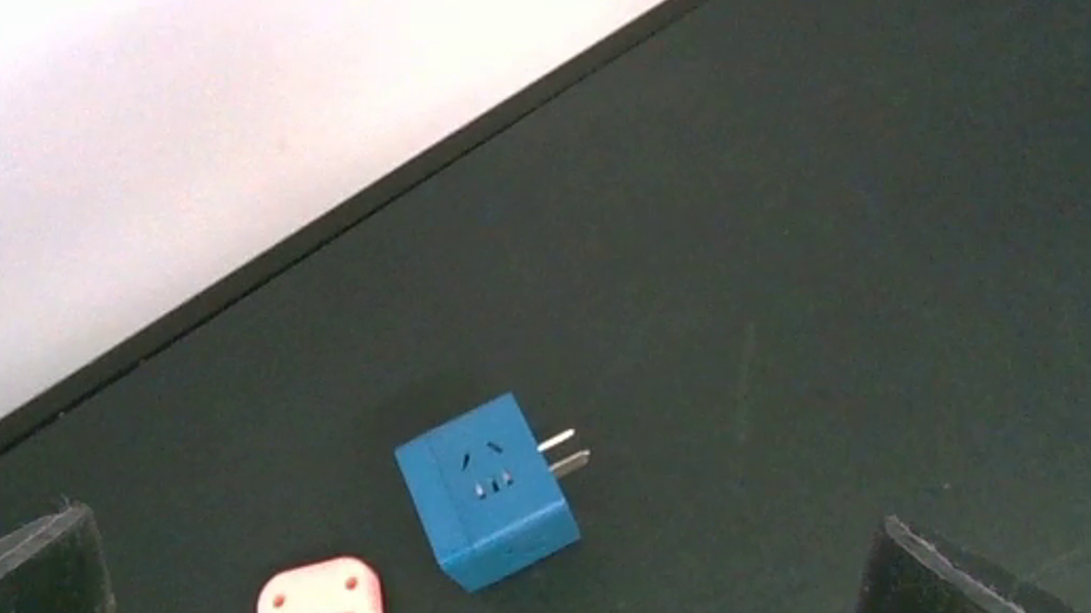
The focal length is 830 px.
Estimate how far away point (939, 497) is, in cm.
36.6
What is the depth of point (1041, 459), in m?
0.365
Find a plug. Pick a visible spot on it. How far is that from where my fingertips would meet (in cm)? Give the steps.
Where the fingertips would meet: pixel (485, 570), depth ~ 9.6 cm
Plug: pixel (489, 499), depth ~ 34.6 cm
Forward = object depth - fingertip depth = 34.6 - 9.6 = 25.0 cm
Right of the fingertips ~ 0.3 cm
Down from the fingertips ~ 5.7 cm
Total distance = sqrt(forward**2 + right**2 + down**2) = sqrt(25.0**2 + 0.3**2 + 5.7**2) = 25.6 cm
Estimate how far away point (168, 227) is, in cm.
47.3
